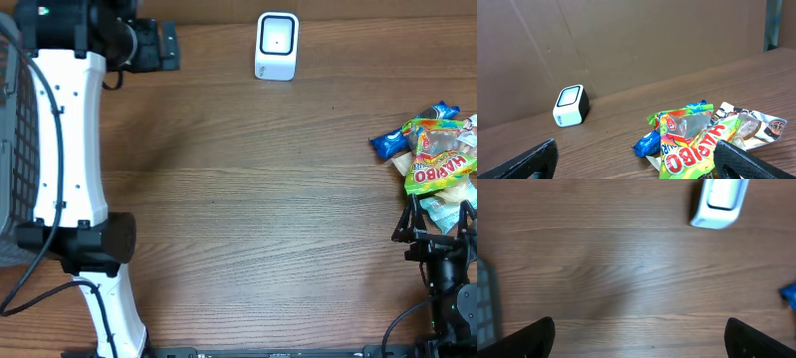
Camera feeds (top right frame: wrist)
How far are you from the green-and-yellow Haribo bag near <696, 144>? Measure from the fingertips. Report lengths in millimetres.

171

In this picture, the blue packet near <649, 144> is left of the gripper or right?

right

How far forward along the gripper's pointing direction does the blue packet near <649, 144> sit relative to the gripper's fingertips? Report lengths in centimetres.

15.9

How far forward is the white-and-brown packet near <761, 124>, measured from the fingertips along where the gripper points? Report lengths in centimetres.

13.7

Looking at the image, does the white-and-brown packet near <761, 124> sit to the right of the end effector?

yes

